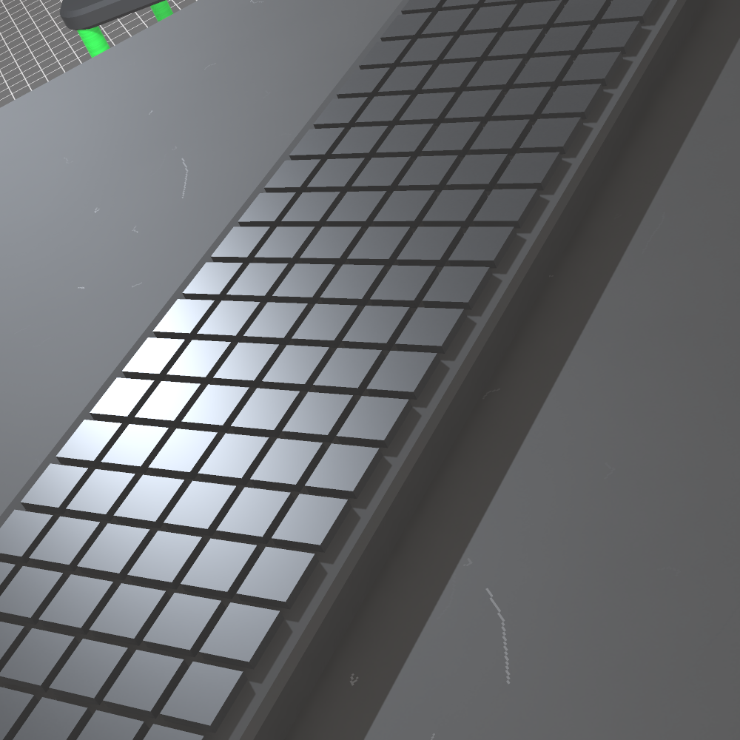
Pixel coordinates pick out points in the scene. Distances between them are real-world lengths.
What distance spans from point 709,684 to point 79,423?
0.742 ft

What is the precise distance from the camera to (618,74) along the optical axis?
527 millimetres

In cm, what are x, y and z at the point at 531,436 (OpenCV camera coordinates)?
(4.5, 1.8, 42.9)

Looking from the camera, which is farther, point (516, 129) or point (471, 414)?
point (516, 129)

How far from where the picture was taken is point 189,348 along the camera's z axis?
0.492 meters

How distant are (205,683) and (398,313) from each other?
0.446 ft

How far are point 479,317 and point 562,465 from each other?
59mm

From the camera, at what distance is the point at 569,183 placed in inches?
19.26

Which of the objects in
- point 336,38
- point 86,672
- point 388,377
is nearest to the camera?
point 86,672

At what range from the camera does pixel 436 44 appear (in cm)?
58.6

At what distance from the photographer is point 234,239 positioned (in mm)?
533

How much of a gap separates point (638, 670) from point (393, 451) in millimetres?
99

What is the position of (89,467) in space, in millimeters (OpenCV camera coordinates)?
(-85, 29, 469)

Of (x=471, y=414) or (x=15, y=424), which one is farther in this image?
(x=15, y=424)

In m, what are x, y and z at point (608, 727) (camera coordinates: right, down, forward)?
(0.053, 0.080, 0.347)

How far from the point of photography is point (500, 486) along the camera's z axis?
16.47 inches

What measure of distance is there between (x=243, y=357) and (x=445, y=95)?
13.7 centimetres

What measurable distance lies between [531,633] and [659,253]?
0.144 meters

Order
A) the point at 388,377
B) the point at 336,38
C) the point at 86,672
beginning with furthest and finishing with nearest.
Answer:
1. the point at 336,38
2. the point at 388,377
3. the point at 86,672

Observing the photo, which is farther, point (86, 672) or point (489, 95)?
point (489, 95)

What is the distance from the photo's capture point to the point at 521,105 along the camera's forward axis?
1.737 feet

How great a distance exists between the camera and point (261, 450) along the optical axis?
1.446 feet

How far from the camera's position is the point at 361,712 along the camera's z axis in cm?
37.7
